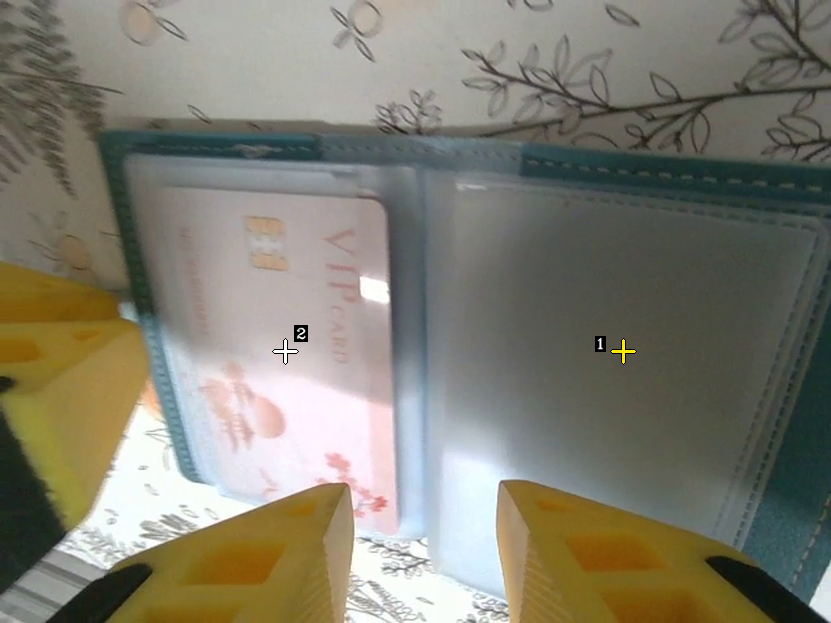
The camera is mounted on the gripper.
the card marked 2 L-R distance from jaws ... Left: 3.2 centimeters.
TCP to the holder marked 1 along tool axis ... 1.2 centimeters.
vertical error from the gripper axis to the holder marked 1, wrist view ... Up: 2.5 centimeters.
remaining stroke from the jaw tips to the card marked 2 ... 3.5 centimeters.
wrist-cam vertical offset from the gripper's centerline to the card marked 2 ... Up: 1.3 centimeters.
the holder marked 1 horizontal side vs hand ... Right.
